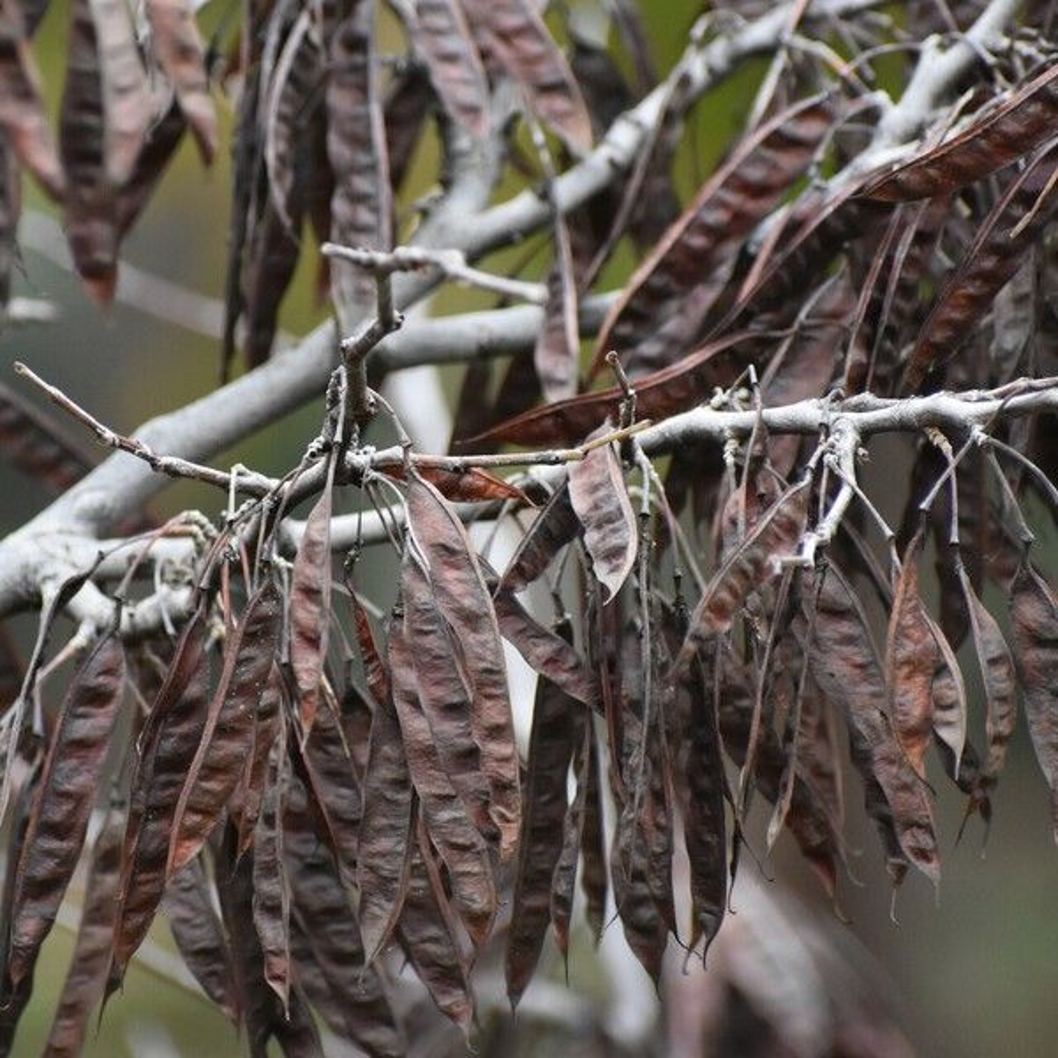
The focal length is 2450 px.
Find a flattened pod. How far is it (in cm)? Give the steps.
Location: (471, 644)
Edges: (415, 475), (510, 852)
Size in the image = √((510 - 415)² + (852 - 475)²) = 389 px
Real size ≈ 8.2 cm
Depth = focal length · real size / size in the image = 2450 · 8.2 / 389 = 51.6 cm
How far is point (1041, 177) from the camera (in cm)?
59.7
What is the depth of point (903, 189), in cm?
59.9
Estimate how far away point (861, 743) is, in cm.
53.1
